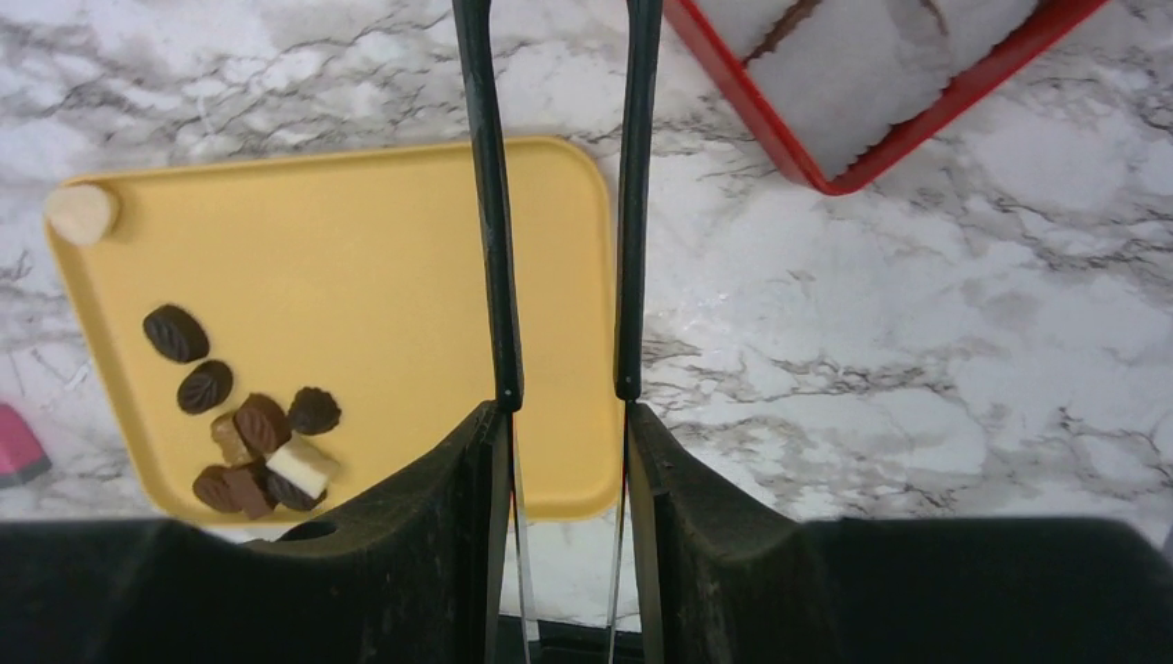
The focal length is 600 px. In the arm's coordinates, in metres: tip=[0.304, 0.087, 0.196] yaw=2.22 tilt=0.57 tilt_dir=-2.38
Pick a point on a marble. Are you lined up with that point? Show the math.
Marble: at (910, 345)
Spot straight below the gripper: (605, 270)
Error right in the picture ≈ 0.166 m
Error up in the picture ≈ -0.043 m
Picture right, in the arm's axes = (cos(yaw), sin(yaw)) = (cos(2.22), sin(2.22)) = (-0.605, 0.797)
Picture up, in the arm's axes = (-sin(yaw), cos(yaw)) = (-0.797, -0.605)
Move = error right * picture right + error up * picture up = 0.166 * (-0.605, 0.797) + (-0.043) * (-0.797, -0.605) = (-0.066, 0.158) m
New position = tip + move = (0.304, 0.087) + (-0.066, 0.158) = (0.238, 0.245) m
Length of the move = sqrt((-0.066)^2 + 0.158^2) = 0.171 m
Lined up (within 0.02 m)? 0.171 >= 0.02, so no
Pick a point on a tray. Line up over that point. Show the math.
Tray: at (311, 252)
Spot straight below the gripper: (605, 270)
Error right in the picture ≈ -0.161 m
Error up in the picture ≈ 0.010 m
Picture right, in the arm's axes = (cos(yaw), sin(yaw)) = (cos(2.22), sin(2.22)) = (-0.605, 0.797)
Picture up, in the arm's axes = (-sin(yaw), cos(yaw)) = (-0.797, -0.605)
Move = error right * picture right + error up * picture up = -0.161 * (-0.605, 0.797) + 0.010 * (-0.797, -0.605) = (0.089, -0.134) m
New position = tip + move = (0.304, 0.087) + (0.089, -0.134) = (0.393, -0.047) m
Length of the move = sqrt(0.089^2 + (-0.134)^2) = 0.161 m
Lined up before moving (within 0.02 m)? 0.161 >= 0.02, so no
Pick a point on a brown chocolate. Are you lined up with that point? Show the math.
Brown chocolate: at (262, 425)
Spot straight below the gripper: (605, 270)
Error right in the picture ≈ -0.202 m
Error up in the picture ≈ -0.090 m
Picture right, in the arm's axes = (cos(yaw), sin(yaw)) = (cos(2.22), sin(2.22)) = (-0.605, 0.797)
Picture up, in the arm's axes = (-sin(yaw), cos(yaw)) = (-0.797, -0.605)
Move = error right * picture right + error up * picture up = -0.202 * (-0.605, 0.797) + (-0.090) * (-0.797, -0.605) = (0.194, -0.107) m
New position = tip + move = (0.304, 0.087) + (0.194, -0.107) = (0.498, -0.020) m
Length of the move = sqrt(0.194^2 + (-0.107)^2) = 0.222 m
Lined up (within 0.02 m)? 0.222 >= 0.02, so no
